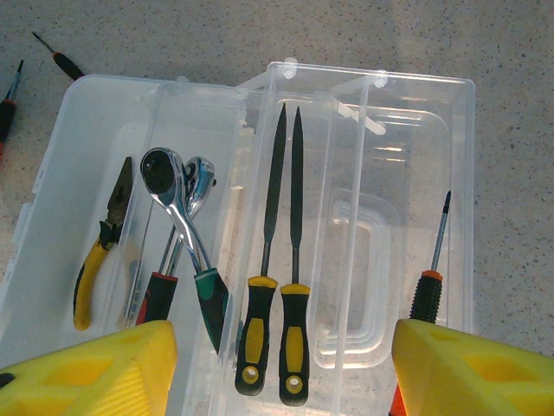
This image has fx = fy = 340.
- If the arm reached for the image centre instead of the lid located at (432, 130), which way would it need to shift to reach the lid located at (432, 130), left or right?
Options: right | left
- right
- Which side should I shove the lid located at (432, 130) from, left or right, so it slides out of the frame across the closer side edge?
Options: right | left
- left
